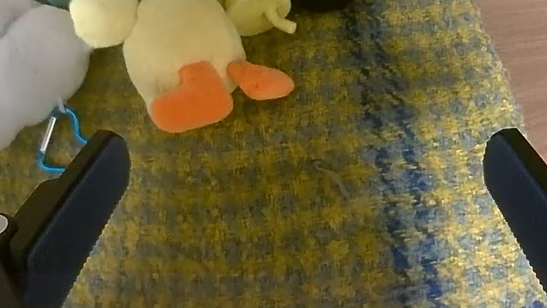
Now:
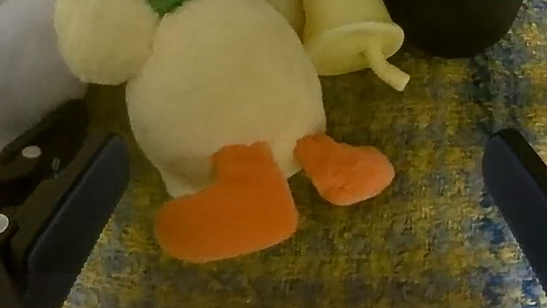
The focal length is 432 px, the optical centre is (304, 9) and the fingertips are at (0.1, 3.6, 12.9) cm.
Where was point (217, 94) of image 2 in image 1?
[177, 36]
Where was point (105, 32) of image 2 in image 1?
[107, 13]
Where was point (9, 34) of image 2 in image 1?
[34, 31]
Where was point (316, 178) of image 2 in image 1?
[241, 83]
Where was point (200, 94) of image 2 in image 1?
[167, 37]
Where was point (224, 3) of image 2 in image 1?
out of view
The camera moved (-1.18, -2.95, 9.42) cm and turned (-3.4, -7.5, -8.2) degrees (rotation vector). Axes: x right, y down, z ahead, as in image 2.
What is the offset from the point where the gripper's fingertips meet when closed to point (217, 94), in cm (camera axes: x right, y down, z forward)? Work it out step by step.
Match in image 1: (177, 36)
Lens distortion: small
Corrected for the turn = (177, 36) rotated by (3.4, 7.5, 8.2) degrees = (236, -4)
Parallax in y = -4 - 94 = -98 px
Pixels from centre = -4 - 9 = -13 px
Depth = (focal length · move down - pixels from centre · move ahead) / parallax = (432 · (-2.95) - (-13) · 9.42) / (-98) = (-1274.4 - (-122.46)) / (-98) = -1151.94 / (-98) = 11.8 cm
Right of the camera = (x - centre x) · depth / focal length = (217 - 304) · 11.8 / 432 = -2.4 cm
Down from the camera = (y - centre y) · depth / focal length = (94 - 9) · 11.8 / 432 = 2.3 cm
From the fingertips = (right, down, depth) - fingertips = (-2.4, 2.3, 11.8) - (0.1, 3.6, 12.9) = (-2.5, -1.3, -1.1) cm
Would closing now pinch that exact spot? maybe
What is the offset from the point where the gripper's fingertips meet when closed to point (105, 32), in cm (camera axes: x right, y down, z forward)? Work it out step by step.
Match in image 1: (107, 13)
Lens distortion: too large to triangulate
Depth ≈ 11.8 cm
Right of the camera ≈ -5.9 cm
Down from the camera ≈ 0.7 cm
From the fingertips = (right, down, depth) - fingertips = (-5.9, 0.7, 11.8) - (0.1, 3.6, 12.9) = (-6.0, -2.9, -1.1) cm
Would closing now pinch that exact spot? no
